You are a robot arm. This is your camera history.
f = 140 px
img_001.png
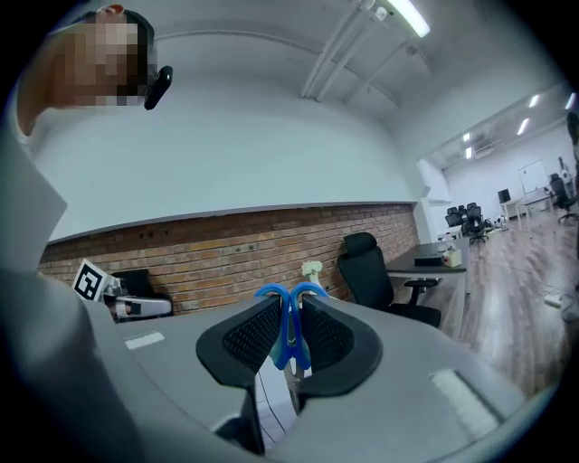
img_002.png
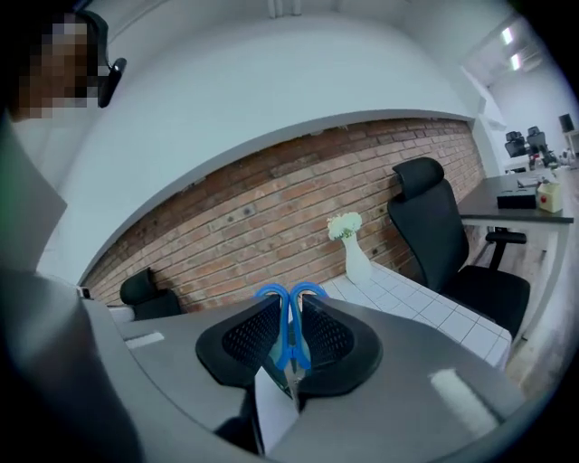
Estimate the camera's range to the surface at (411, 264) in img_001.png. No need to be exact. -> 101 centimetres
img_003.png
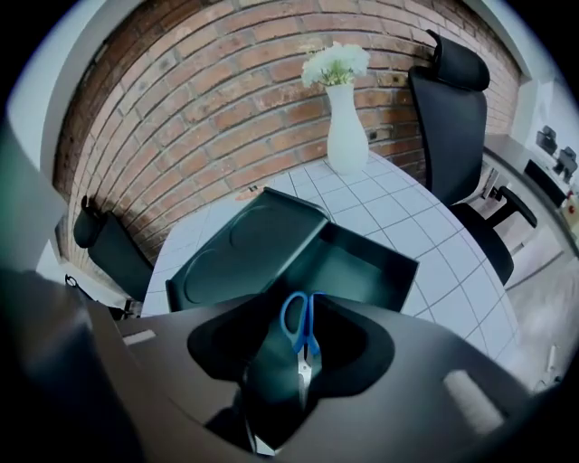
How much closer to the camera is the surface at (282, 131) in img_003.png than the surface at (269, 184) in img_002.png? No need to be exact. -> 25 centimetres
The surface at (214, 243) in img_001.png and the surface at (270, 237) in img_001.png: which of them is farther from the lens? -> the surface at (270, 237) in img_001.png
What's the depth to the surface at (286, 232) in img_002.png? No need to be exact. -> 60 centimetres
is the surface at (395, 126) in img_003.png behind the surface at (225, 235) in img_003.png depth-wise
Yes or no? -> yes
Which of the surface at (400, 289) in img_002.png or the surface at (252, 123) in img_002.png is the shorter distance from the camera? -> the surface at (400, 289) in img_002.png
